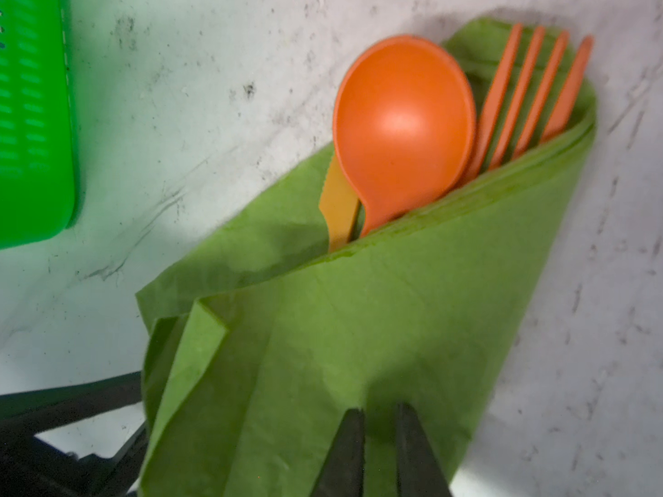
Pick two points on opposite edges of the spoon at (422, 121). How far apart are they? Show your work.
Physical size: about 4.0 cm
Edges: (335, 150), (474, 105)
Size in pixels = sqrt((474 - 335)^2 + (150 - 105)^2) = 146 px
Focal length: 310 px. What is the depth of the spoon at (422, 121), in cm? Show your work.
Distance = focal length * physical size / size in pixels = 310 * 4.0 / 146 = 8.5 cm
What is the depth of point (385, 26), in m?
0.100
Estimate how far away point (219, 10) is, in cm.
13.1
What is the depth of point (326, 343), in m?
0.097
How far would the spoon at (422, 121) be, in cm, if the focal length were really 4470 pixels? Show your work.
Distance = focal length * physical size / size in pixels = 4470 * 4.0 / 146 = 122.5 cm
